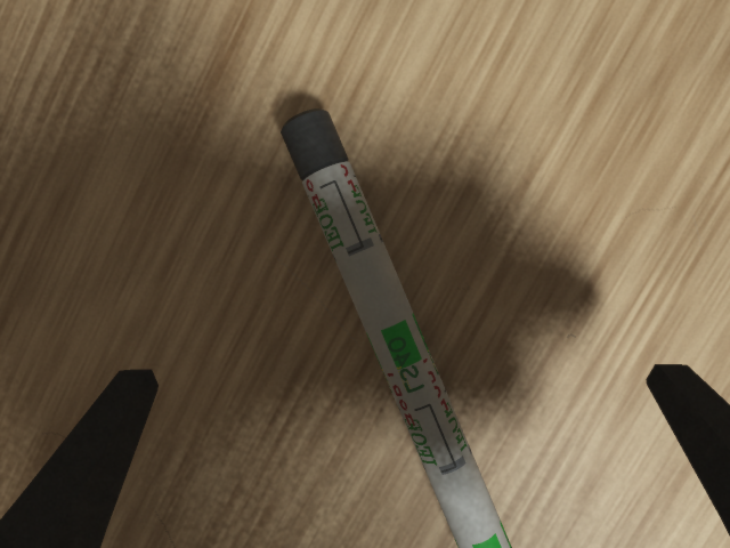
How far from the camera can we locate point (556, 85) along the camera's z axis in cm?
11.1

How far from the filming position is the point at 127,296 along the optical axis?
121 mm

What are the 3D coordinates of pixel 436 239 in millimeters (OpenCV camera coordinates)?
(19, -9, 115)

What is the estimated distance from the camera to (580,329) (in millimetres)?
115

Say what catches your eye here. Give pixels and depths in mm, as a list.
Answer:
- marker [392, 329]: 105 mm

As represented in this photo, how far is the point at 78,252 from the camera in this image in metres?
0.121

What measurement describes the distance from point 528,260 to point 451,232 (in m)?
0.021

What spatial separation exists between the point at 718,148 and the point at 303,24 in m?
0.108

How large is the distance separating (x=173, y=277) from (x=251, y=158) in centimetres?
3.8

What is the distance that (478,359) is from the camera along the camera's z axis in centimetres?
11.7

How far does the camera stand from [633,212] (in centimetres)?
11.2

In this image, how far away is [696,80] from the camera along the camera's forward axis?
109mm

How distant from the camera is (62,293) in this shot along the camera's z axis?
0.122 metres

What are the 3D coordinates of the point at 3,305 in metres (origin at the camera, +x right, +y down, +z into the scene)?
(-0.100, 0.009, 0.123)
